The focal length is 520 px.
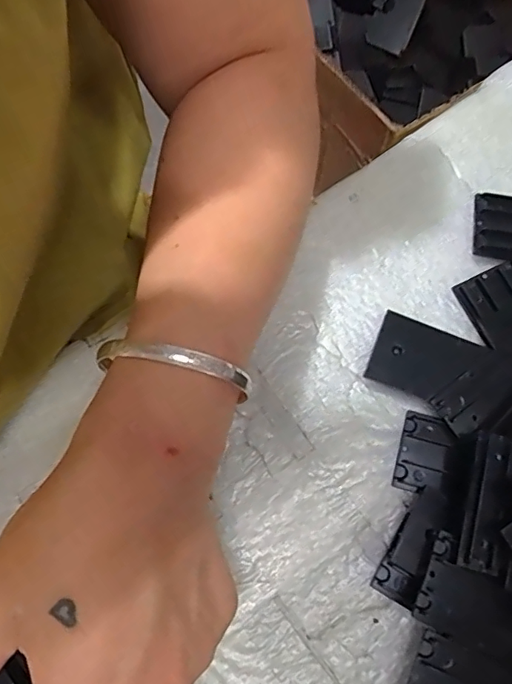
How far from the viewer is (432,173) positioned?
0.281 meters

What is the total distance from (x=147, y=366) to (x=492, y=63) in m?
0.988

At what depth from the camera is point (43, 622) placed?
0.151 meters

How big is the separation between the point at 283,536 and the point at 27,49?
19.8cm

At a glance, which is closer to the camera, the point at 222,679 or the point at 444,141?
the point at 222,679

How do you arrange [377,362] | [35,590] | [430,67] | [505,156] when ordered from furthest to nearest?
[430,67]
[505,156]
[377,362]
[35,590]

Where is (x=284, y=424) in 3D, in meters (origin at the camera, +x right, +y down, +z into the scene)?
(0.013, 0.039, 0.244)

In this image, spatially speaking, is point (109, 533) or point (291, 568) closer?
point (109, 533)

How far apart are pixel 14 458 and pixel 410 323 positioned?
19.4cm

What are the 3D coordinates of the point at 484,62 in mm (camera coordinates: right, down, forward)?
(381, -462, 887)

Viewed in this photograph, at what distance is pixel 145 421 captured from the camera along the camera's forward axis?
0.521ft

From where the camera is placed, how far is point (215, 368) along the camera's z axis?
6.82 inches

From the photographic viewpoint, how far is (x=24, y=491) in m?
0.233

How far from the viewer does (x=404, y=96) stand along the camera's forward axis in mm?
885

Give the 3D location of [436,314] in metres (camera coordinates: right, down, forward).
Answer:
(0.088, -0.013, 0.255)

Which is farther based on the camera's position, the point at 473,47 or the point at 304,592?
the point at 473,47

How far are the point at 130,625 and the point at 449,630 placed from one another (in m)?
0.128

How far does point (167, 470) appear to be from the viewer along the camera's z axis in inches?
6.28

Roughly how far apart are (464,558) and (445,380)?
0.078m

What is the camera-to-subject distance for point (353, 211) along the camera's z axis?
27.4 cm

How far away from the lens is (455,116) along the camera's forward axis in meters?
0.290

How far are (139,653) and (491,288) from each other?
8.58 inches

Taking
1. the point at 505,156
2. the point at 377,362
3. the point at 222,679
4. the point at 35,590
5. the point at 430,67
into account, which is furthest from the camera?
the point at 430,67
